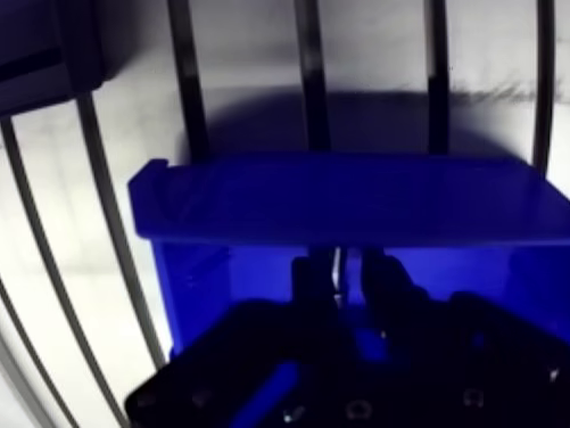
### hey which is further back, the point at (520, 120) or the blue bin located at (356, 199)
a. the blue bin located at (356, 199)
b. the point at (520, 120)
b

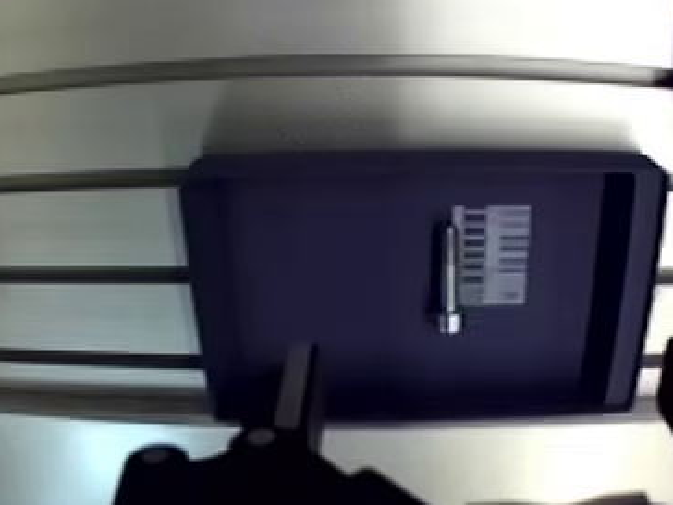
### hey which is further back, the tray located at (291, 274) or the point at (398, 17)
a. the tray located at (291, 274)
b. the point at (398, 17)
a

